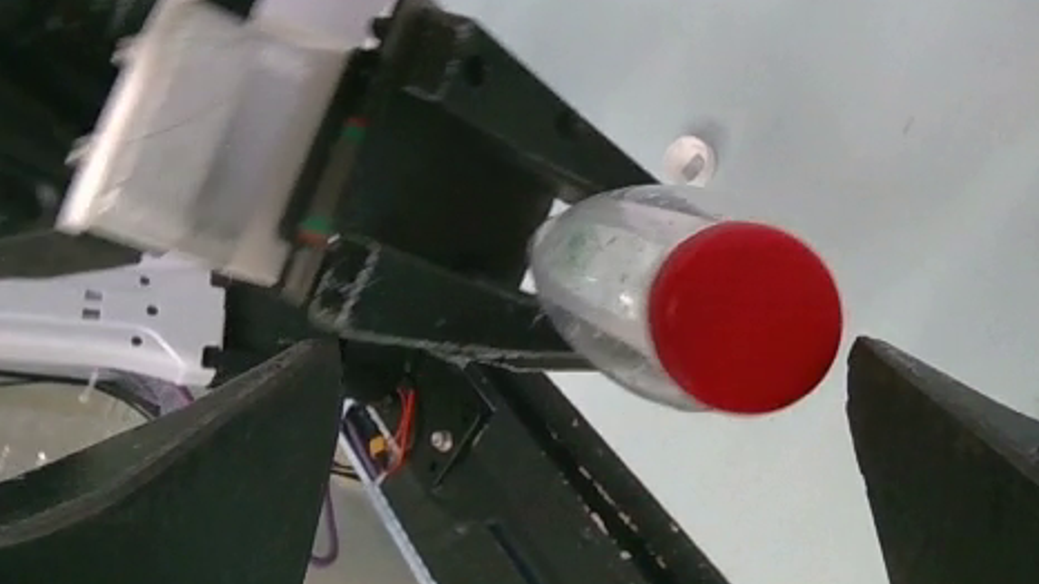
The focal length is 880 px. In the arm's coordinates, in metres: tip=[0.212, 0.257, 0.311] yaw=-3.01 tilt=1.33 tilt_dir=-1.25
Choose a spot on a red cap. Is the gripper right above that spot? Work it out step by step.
Red cap: at (745, 302)
Where the gripper would land: (1020, 499)
Offset right in the picture ≈ 0.024 m, ignoring height (the point only appears left of the landing spot because of the viewpoint)
Offset up in the picture ≈ 0.008 m
Picture right, in the arm's axes = (cos(yaw), sin(yaw)) = (cos(-3.01), sin(-3.01)) = (-0.991, -0.131)
Picture up, in the arm's axes = (-sin(yaw), cos(yaw)) = (0.131, -0.991)
Move = offset right × picture right + offset up × picture up = 0.024 × (-0.991, -0.131) + 0.008 × (0.131, -0.991) = (-0.023, -0.011) m
New position = tip + move = (0.212, 0.257) + (-0.023, -0.011) = (0.189, 0.246) m
Length of the move = √((-0.023)² + (-0.011)²) = 0.025 m
Lined up (within 0.02 m)? 0.025 ≥ 0.02, so no
